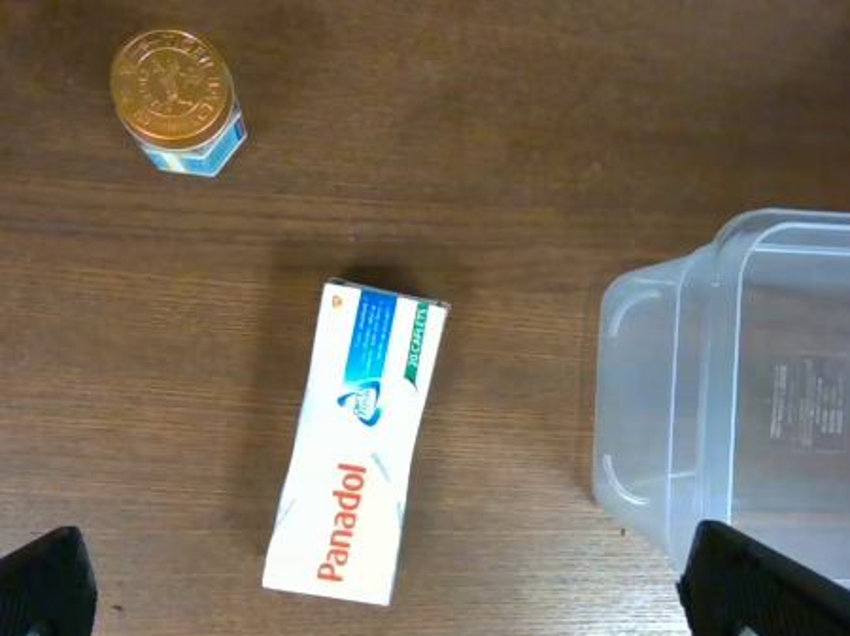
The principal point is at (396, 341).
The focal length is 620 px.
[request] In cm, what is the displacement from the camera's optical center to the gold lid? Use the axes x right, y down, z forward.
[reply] (-7.4, -8.2, 20.7)
